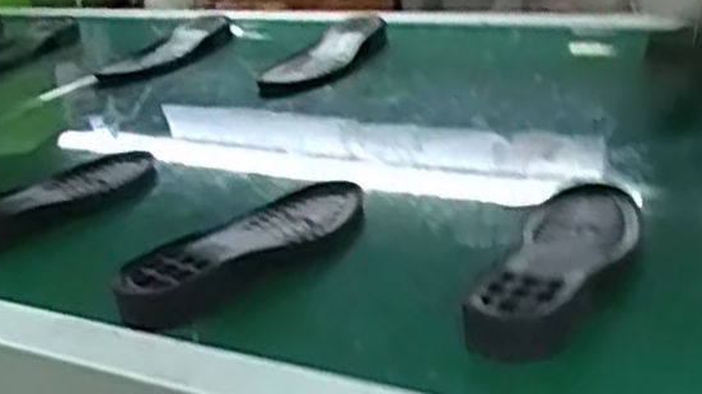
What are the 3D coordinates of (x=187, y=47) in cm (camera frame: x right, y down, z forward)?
(-22.7, -20.8, 138.3)

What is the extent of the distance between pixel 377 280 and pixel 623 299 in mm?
162

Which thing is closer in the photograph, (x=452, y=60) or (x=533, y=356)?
(x=533, y=356)

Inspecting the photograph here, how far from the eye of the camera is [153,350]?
0.589 m

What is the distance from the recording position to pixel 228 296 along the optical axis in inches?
25.41

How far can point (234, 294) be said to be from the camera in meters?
0.647

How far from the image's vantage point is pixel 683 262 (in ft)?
1.967

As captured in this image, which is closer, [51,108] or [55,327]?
[55,327]

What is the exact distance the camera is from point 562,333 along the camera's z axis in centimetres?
55.1

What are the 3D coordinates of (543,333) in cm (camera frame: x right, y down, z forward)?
(10.6, 7.5, 54.1)

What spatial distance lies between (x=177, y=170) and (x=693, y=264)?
49.7 centimetres

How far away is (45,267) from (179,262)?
0.729 feet

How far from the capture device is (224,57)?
1.511 meters

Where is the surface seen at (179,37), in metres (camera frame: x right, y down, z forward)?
(-0.235, -0.220, 1.368)

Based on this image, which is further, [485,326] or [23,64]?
[23,64]

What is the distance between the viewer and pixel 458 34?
1.201 meters

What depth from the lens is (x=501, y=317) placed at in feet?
1.770

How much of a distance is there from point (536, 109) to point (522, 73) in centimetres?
11.2

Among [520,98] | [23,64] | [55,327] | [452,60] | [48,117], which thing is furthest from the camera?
[23,64]

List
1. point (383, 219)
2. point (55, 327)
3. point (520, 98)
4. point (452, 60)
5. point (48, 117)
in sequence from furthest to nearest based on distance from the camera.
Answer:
point (48, 117) > point (452, 60) > point (520, 98) > point (383, 219) > point (55, 327)

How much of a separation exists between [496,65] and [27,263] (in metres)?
0.536

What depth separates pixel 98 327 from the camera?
616 mm

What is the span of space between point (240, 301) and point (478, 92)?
1.506ft
